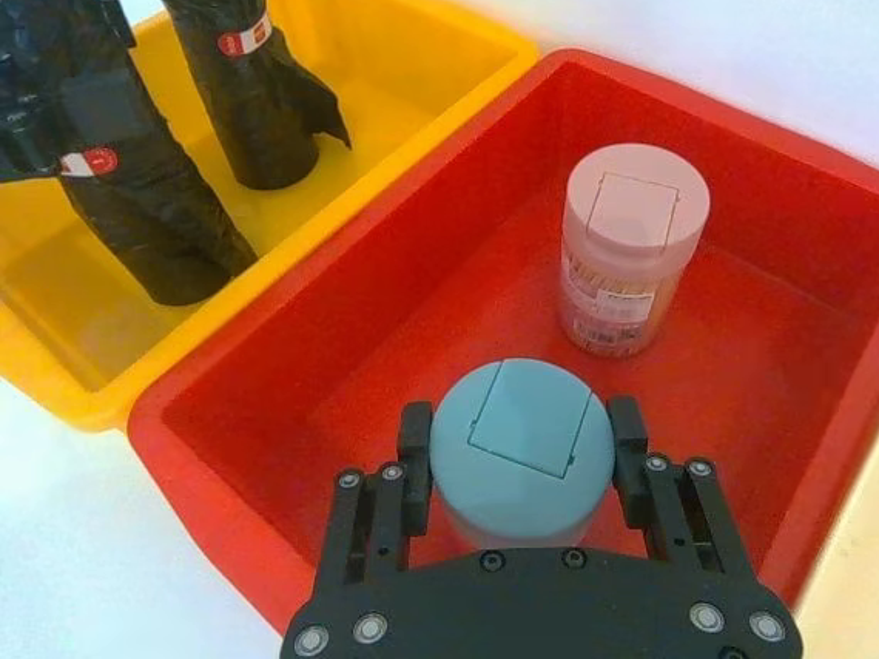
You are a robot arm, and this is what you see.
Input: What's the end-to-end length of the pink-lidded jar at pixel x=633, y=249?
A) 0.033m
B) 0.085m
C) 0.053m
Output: B
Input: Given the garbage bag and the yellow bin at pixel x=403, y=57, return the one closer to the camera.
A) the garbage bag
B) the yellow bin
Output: A
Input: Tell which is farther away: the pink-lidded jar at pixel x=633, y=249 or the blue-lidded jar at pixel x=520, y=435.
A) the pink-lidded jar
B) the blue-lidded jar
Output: A
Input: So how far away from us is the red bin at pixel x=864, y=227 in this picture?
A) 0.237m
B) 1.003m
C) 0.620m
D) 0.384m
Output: A
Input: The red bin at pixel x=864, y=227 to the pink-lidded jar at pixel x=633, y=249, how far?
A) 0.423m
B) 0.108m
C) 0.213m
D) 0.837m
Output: B
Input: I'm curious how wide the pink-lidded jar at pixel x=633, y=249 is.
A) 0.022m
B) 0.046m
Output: B
